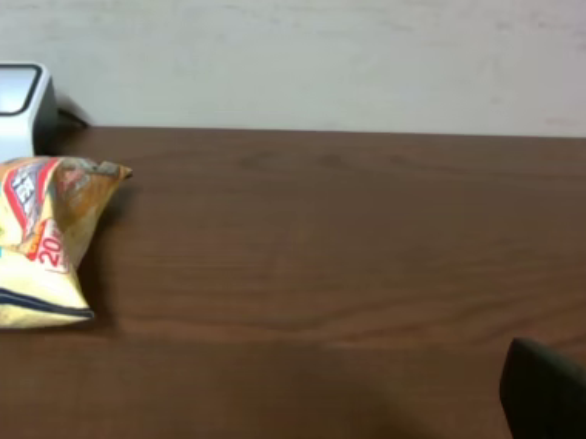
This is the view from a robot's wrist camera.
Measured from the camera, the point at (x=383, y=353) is 32.3 cm away.
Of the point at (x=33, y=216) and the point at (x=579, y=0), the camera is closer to the point at (x=33, y=216).
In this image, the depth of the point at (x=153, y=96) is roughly 58.2 cm.
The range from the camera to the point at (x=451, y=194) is 50.5 cm.
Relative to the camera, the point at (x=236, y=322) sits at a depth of 33.4 cm.
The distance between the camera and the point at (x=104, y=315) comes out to 32.8 cm.
